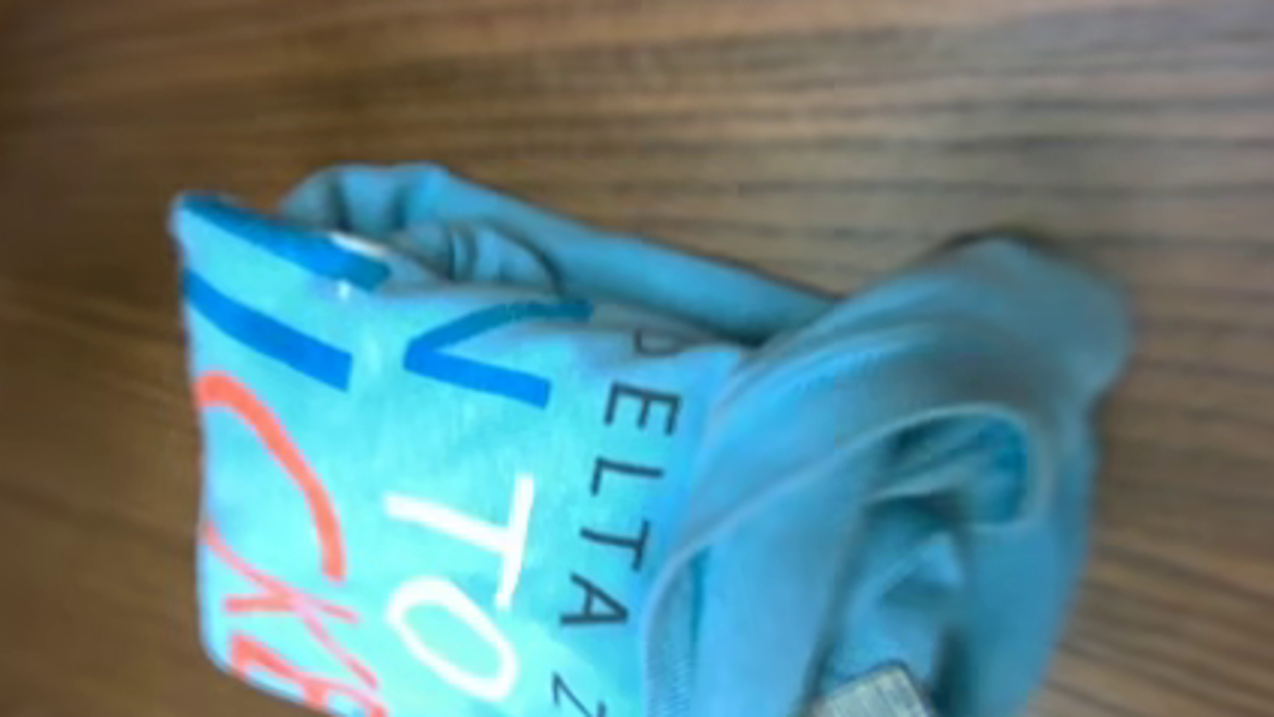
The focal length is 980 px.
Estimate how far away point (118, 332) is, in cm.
30.9
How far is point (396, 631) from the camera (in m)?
0.232
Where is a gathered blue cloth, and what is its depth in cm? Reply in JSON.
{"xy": [630, 489], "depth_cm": 19.6}
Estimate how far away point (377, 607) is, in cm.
23.0
